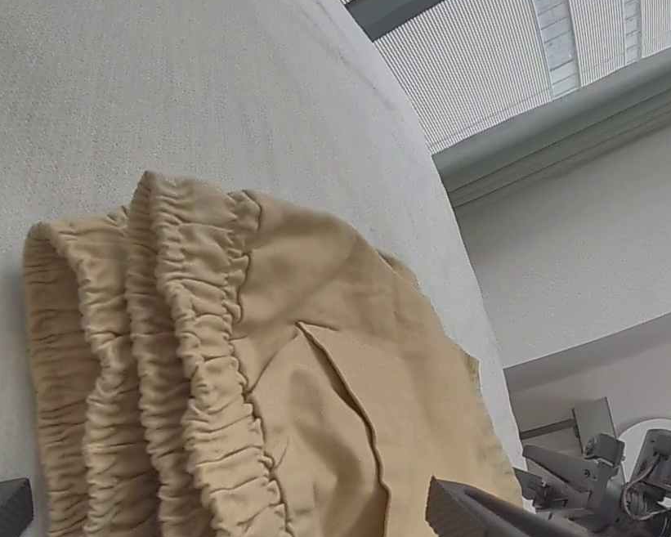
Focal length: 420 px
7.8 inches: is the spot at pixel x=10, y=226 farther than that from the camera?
no
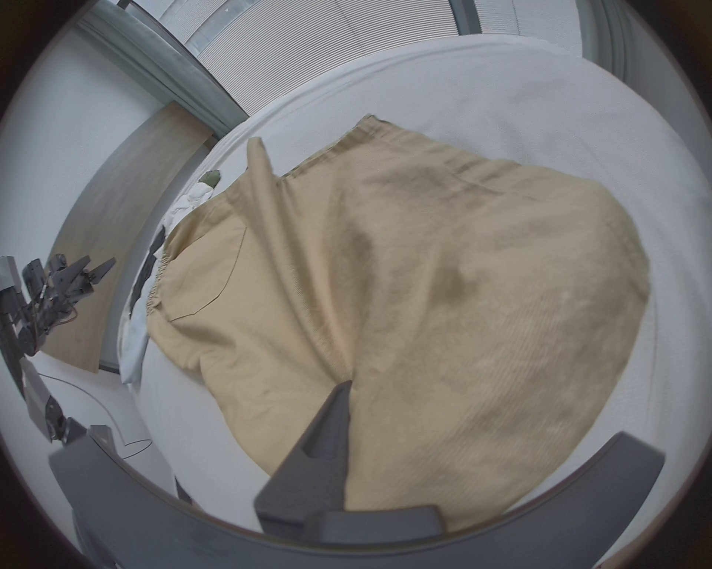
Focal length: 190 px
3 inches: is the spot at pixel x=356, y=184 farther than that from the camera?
yes
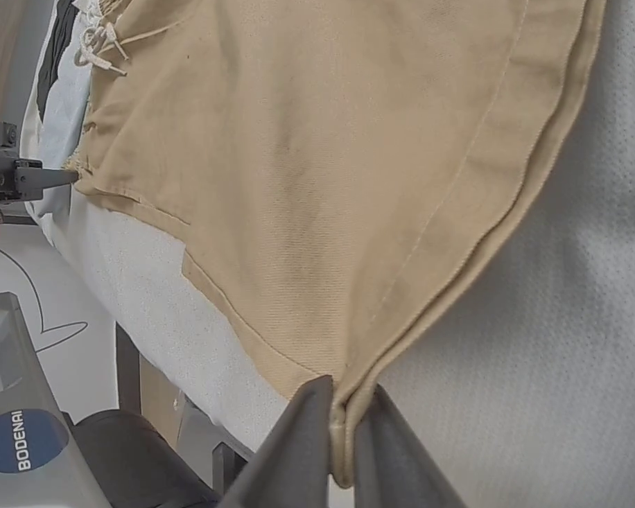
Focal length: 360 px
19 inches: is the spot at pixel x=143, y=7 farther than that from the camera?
no
